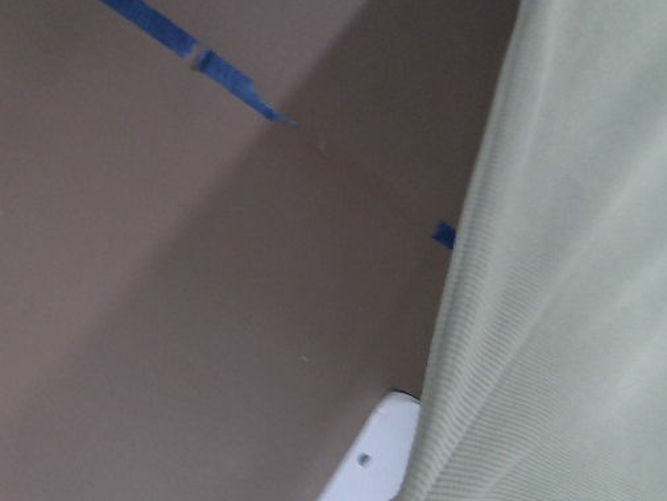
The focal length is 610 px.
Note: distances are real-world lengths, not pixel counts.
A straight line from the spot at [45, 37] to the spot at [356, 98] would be 0.136 m long.
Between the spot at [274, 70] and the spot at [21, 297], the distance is 0.151 m.
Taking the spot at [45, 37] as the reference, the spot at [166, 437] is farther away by 0.046 m.
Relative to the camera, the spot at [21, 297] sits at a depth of 0.268 m.
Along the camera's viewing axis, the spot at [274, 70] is 0.281 m out.
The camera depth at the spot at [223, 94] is 0.277 m.
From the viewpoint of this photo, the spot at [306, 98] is 0.288 m away.
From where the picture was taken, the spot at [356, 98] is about 0.294 m away.
